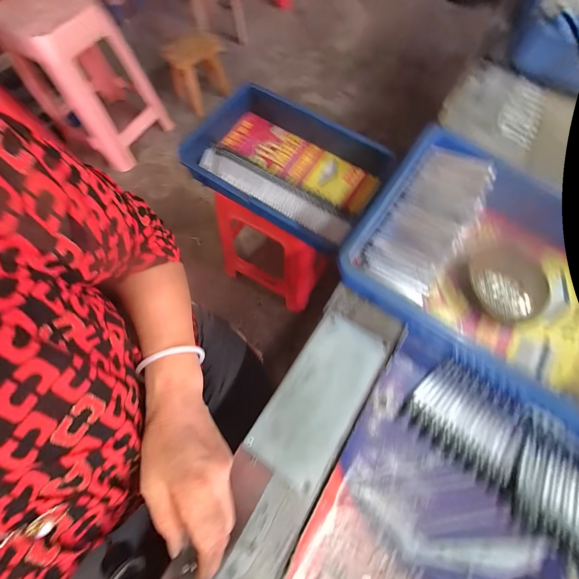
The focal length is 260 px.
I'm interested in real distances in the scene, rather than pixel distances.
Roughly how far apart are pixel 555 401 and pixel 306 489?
1.097 feet

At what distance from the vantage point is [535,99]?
524mm

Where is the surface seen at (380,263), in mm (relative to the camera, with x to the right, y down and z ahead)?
(128, -36, 364)

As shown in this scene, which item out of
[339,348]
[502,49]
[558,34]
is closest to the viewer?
[339,348]

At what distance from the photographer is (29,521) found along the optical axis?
0.166 metres

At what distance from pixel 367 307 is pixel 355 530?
25.4 centimetres

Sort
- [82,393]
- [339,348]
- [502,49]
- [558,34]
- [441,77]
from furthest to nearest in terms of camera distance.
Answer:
[441,77] > [502,49] > [558,34] > [339,348] > [82,393]

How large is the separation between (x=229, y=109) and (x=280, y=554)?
80.8 centimetres

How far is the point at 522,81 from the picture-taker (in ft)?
1.767

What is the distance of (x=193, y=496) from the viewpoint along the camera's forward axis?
19.4 centimetres

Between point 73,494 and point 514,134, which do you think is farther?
point 514,134

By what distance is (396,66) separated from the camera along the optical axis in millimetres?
1343

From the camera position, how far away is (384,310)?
0.363 meters

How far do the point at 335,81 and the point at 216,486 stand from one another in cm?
176.6

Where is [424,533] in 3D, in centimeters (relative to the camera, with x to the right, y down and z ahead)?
(14.9, 26.9, 28.8)

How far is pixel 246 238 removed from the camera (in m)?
1.088

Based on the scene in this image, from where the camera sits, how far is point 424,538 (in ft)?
0.939

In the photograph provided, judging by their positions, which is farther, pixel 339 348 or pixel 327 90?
pixel 327 90

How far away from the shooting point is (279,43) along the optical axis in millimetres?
1421

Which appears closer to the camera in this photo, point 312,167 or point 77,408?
point 77,408

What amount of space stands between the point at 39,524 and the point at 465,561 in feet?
1.302

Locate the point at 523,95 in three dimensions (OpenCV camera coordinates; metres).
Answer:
(0.474, -0.392, 0.528)

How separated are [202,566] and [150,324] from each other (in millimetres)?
197
